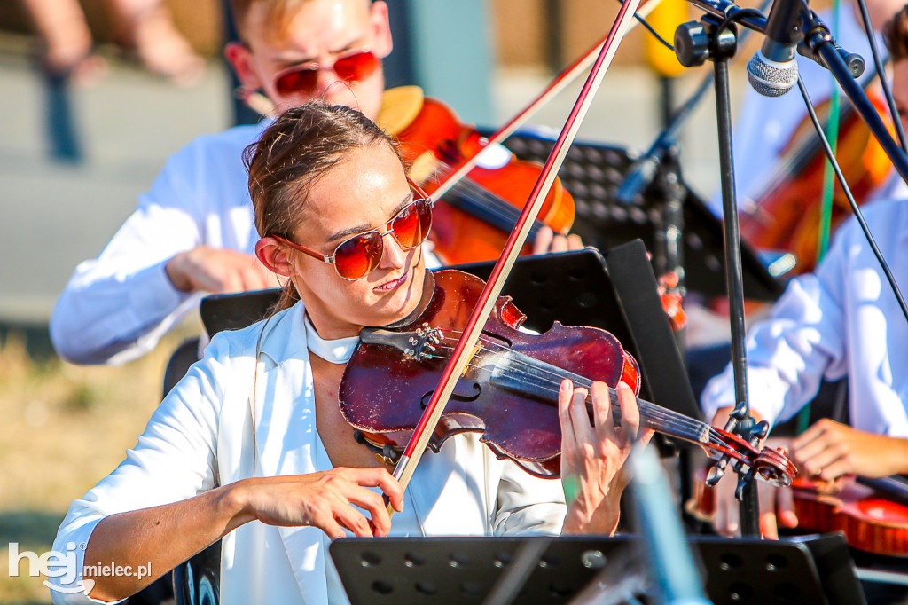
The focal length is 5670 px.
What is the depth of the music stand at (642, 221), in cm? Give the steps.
Opposite edges: (508, 141), (780, 295)
Real size: about 37.9 cm
Size in pixels = sqrt((780 - 508)^2 + (295 - 141)^2) = 313 px
Depth = focal length * real size / size in pixels = 5670 * 37.9 / 313 = 686.6 cm
